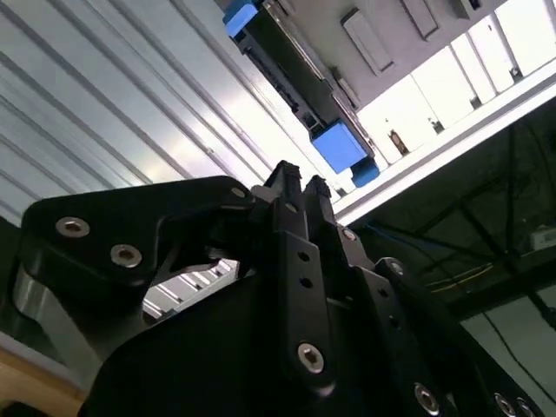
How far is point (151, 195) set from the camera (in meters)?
0.094

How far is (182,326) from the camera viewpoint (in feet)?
0.229

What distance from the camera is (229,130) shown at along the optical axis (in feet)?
1.159

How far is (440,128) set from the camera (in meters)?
0.354

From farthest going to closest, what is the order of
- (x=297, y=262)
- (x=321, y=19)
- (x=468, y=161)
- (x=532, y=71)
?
(x=468, y=161)
(x=532, y=71)
(x=321, y=19)
(x=297, y=262)

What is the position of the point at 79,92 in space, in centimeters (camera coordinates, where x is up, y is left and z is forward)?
(11.1, 19.3, 33.3)

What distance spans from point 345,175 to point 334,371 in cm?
32.6

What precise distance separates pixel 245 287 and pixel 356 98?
10.77 inches

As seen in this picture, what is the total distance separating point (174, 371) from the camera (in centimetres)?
6.1

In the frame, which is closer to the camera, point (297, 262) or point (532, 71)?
point (297, 262)

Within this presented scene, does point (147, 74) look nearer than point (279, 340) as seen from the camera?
No

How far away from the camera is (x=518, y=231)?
1407 millimetres

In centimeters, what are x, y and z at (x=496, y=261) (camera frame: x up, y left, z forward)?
(-17.7, -70.8, 109.8)

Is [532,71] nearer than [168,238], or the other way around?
[168,238]

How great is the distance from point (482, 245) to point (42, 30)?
1509 mm

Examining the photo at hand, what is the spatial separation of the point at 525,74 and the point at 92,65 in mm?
404

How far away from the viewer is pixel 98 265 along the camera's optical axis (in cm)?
6.8

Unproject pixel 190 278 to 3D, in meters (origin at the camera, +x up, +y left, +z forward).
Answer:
(-0.098, 0.117, 0.467)

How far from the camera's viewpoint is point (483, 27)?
298 millimetres

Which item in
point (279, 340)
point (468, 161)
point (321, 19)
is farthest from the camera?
point (468, 161)

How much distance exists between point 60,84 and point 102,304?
34.2 cm

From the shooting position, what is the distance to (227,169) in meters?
0.378

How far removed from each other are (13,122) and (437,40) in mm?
417
